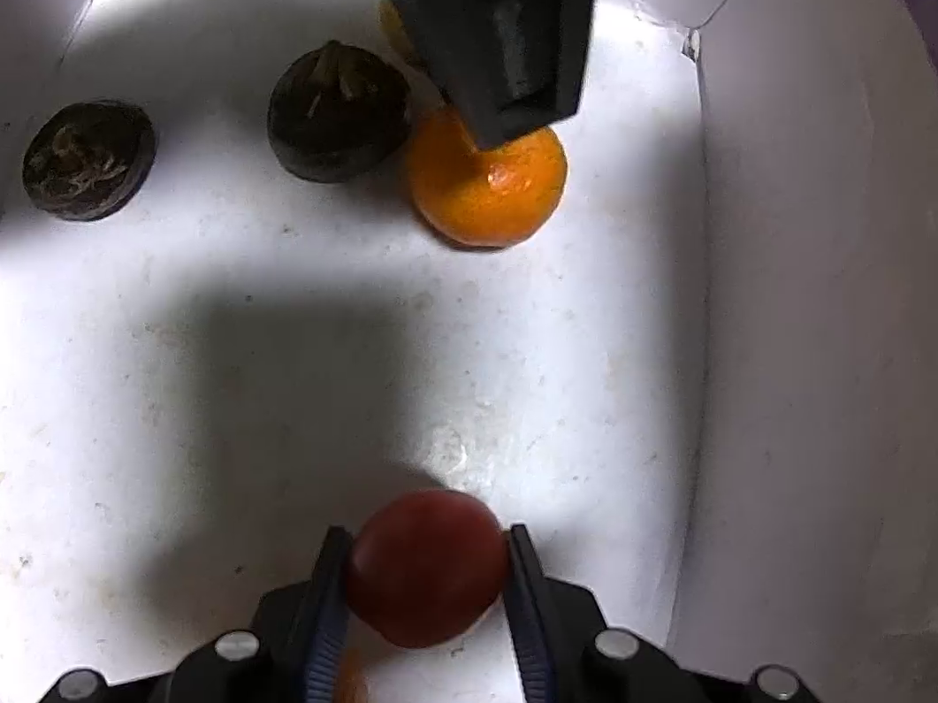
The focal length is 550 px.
width of the red fruit? (Unit: millimeters) Format: JSON
Answer: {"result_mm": 34}
